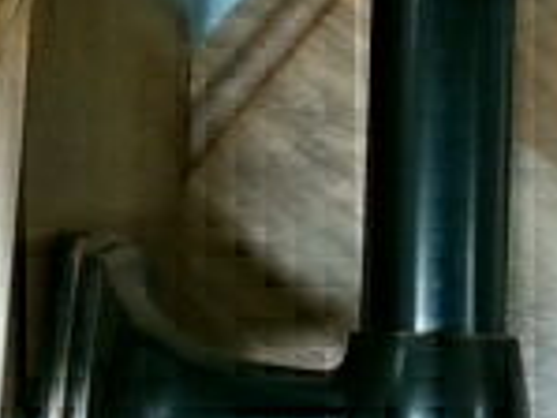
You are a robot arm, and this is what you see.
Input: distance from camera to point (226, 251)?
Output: 23.5 centimeters
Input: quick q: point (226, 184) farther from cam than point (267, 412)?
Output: yes
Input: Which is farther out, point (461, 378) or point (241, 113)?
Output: point (241, 113)
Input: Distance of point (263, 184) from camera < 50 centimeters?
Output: yes
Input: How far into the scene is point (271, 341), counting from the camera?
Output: 23.3 centimeters
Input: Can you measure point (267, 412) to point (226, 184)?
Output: 9.2 centimeters
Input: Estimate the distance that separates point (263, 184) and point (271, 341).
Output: 3.2 centimeters
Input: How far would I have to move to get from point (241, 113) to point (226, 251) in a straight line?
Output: 2.9 centimeters
